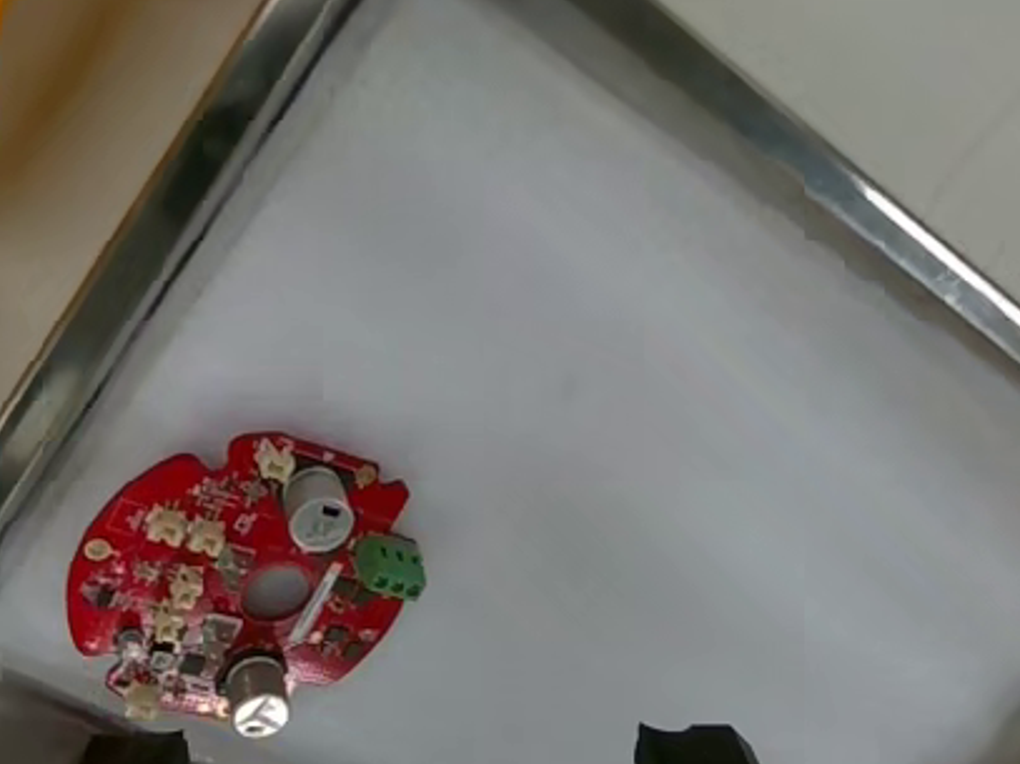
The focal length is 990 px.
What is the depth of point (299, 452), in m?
0.252
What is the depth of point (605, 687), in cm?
30.9
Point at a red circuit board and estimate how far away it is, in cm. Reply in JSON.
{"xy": [169, 574], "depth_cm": 25.5}
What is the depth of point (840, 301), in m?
0.271
